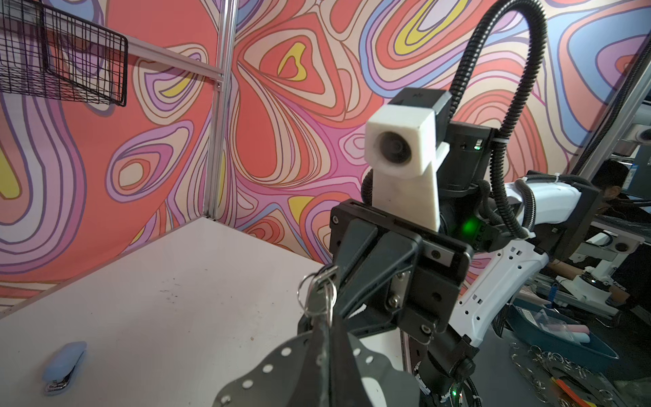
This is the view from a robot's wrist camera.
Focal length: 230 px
[INFO] the surface at 565,247 vs the surface at 520,151 nearer: surface at 565,247
[INFO] the surface at 82,391 vs the surface at 597,169 nearer: surface at 82,391
[INFO] the surface at 447,385 vs the surface at 285,50 nearer: surface at 447,385
[INFO] sensor-to-surface at 102,321 distance (inches): 16.5
[INFO] estimated 3D distance, the surface at 447,385 to the surface at 102,321 (inches): 25.8
[INFO] dist the surface at 597,169 to the surface at 285,50 (inches): 33.5
[INFO] the surface at 82,391 to the surface at 565,247 dist (inches): 30.0
